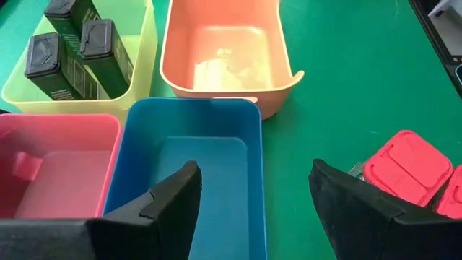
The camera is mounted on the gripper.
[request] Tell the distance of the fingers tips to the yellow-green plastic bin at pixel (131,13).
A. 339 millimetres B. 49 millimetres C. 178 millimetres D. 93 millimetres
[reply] A.
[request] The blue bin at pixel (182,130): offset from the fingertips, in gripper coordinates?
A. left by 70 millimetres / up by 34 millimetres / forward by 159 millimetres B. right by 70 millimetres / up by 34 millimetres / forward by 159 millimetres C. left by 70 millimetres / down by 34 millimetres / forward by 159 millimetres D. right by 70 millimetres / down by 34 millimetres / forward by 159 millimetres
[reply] C.
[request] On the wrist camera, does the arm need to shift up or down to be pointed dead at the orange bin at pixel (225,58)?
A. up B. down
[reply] A.
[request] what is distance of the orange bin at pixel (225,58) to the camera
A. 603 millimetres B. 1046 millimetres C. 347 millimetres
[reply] C.
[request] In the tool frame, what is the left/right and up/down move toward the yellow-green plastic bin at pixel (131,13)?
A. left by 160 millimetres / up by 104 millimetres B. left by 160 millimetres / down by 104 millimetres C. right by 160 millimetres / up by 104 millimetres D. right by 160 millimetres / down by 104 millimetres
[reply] A.
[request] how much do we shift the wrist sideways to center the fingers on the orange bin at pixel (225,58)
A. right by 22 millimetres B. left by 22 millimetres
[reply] B.
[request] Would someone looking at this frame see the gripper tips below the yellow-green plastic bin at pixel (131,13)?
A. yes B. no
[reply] A.
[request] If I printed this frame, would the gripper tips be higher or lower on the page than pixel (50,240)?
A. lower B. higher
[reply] B.
